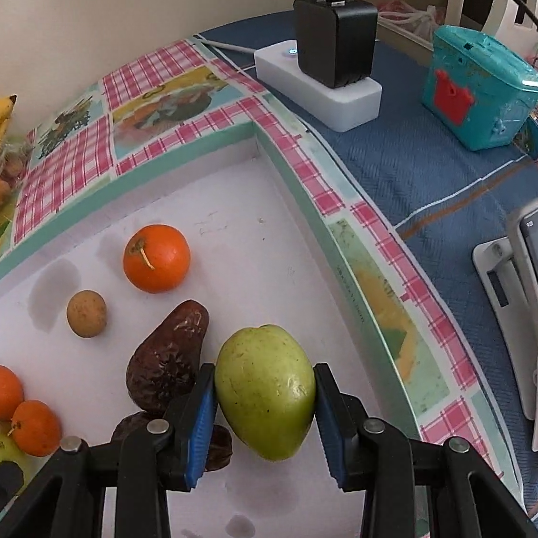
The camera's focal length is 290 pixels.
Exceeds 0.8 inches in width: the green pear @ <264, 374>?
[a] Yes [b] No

[a] Yes

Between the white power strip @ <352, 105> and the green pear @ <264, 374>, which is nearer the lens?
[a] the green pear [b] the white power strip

[a] the green pear

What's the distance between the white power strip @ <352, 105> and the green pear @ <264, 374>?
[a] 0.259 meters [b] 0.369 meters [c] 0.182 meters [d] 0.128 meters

[c] 0.182 meters

